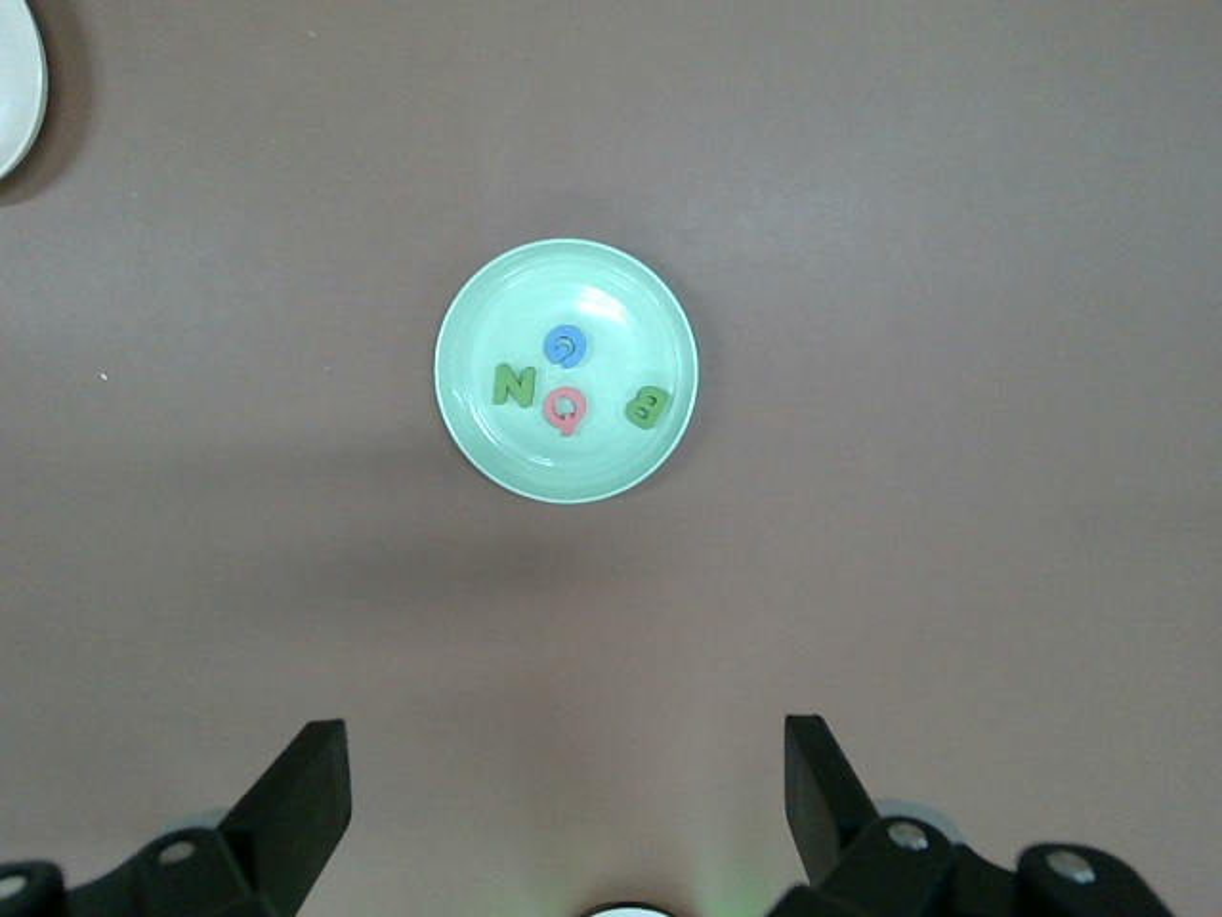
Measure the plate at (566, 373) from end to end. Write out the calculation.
True size ≈ 19.9 cm
Opposite edges: (567, 239), (567, 503)
Size in pixels = 503 − 239 = 264 px
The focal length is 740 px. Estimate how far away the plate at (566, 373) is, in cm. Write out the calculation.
Distance = focal length × true size / size in pixels = 740 × 19.9 / 264 = 55.8 cm
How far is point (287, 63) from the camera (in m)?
0.543
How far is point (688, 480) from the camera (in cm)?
59.4
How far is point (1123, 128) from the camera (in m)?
0.538
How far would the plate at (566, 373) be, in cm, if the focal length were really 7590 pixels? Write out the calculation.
Distance = focal length × true size / size in pixels = 7590 × 19.9 / 264 = 572.1 cm
